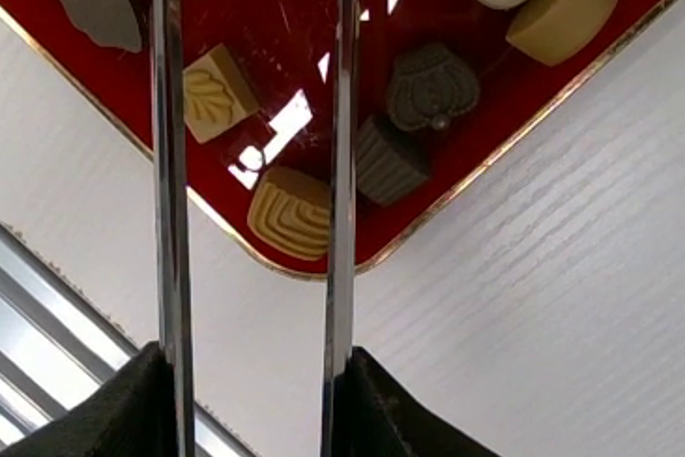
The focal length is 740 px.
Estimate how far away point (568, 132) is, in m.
0.214
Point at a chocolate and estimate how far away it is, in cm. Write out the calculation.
Pixel: (435, 88)
Edge pixels: (391, 117), (462, 62)
Apparent span = sqrt((462 - 391)**2 + (117 - 62)**2) = 90 px
Physical span ~ 2.4 cm
Distance from the camera = focal length * physical span / apparent span = 740 * 2.4 / 90 = 19.7 cm
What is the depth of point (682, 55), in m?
0.201
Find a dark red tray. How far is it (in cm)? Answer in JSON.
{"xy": [268, 8], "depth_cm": 21.6}
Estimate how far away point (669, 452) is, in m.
0.245
